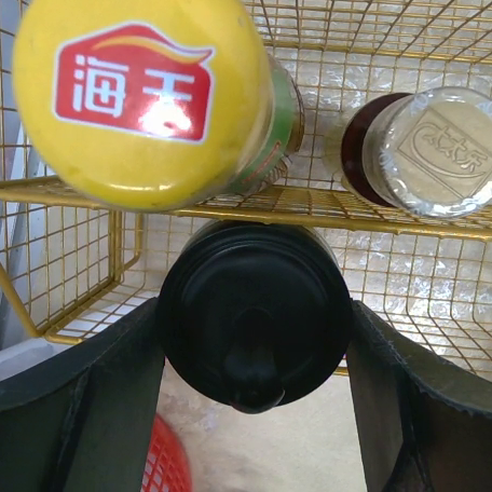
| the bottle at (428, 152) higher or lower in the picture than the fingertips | higher |
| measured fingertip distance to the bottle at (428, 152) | 8 cm |
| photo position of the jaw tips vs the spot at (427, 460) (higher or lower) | higher |
